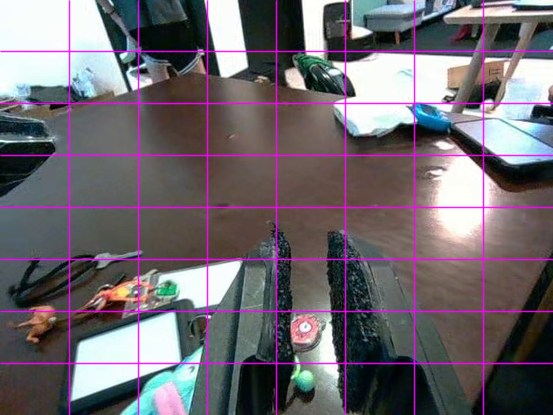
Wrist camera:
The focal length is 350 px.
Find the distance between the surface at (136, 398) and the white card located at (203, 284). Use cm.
10.6 cm.
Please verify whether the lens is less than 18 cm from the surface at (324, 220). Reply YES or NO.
NO.
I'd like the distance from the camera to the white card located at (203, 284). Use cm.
32.3 cm.
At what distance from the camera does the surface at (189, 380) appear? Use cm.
20.4 cm.
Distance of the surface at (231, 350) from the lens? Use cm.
6.8 cm.
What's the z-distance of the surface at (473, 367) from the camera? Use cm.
22.6 cm.
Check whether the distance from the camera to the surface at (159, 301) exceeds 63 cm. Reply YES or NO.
NO.
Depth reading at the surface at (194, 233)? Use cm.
39.1 cm.
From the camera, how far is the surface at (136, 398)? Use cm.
24.1 cm.
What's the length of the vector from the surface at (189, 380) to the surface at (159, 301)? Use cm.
11.9 cm.
